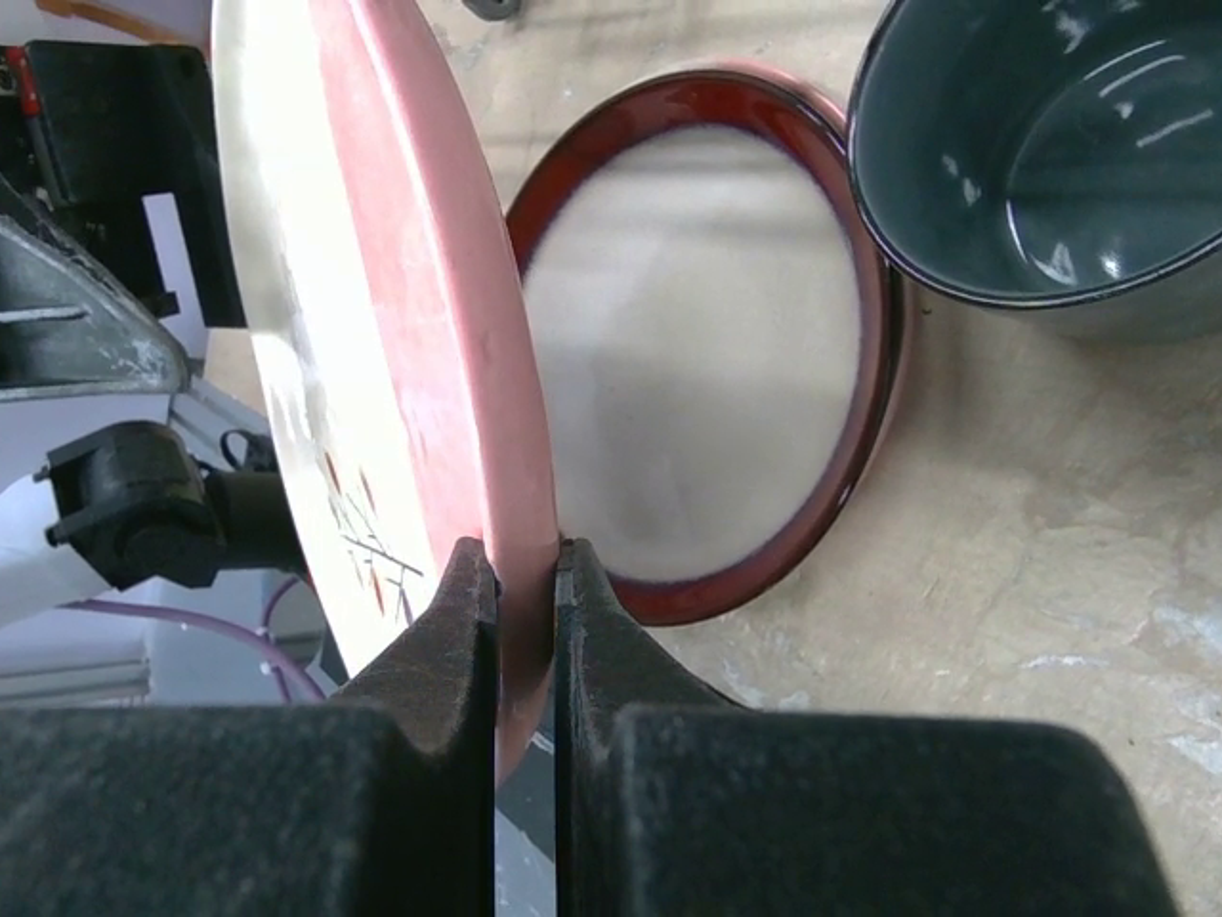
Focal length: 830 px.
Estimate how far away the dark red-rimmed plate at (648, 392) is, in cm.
30.0
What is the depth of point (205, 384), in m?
0.719
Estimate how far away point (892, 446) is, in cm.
27.0
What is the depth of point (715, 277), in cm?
30.4
